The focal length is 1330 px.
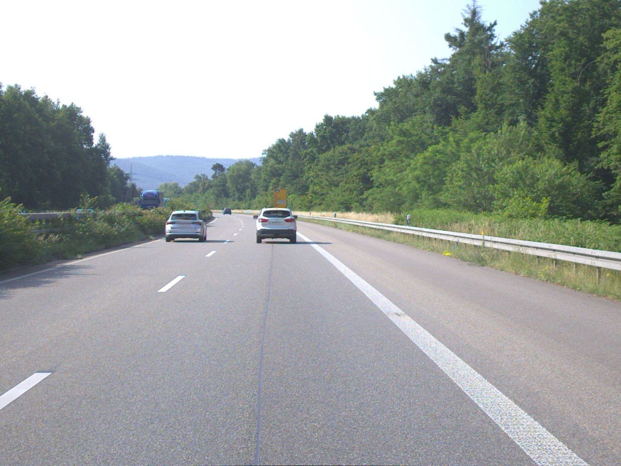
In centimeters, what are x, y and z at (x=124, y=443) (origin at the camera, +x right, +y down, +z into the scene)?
(-122, 137, 871)

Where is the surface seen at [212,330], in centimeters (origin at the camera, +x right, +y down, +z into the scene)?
(-123, 121, 1668)

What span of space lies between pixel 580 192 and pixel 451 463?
70.7 metres

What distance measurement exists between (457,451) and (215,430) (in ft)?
5.79

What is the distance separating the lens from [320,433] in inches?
357

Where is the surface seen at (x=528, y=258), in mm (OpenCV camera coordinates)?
(5125, 592, 31244)

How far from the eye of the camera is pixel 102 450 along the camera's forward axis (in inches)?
330

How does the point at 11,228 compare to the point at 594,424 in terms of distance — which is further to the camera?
the point at 11,228

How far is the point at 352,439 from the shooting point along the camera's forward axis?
29.1 ft

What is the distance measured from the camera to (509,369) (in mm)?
12732

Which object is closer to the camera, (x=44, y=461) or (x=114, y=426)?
(x=44, y=461)

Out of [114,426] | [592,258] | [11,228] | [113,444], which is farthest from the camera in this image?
[11,228]

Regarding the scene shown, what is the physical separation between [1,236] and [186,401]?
1966 centimetres

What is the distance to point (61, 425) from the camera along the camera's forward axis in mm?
9268

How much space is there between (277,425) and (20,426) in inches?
71.0

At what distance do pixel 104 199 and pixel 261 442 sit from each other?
45.0m

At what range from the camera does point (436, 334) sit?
53.3 feet

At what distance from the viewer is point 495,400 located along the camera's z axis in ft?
34.8

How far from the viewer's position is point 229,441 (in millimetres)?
8761

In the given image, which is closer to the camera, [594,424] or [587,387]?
[594,424]

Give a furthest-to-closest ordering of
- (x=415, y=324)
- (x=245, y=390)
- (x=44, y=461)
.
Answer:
(x=415, y=324)
(x=245, y=390)
(x=44, y=461)

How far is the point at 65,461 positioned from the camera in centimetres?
793

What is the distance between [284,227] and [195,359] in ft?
146
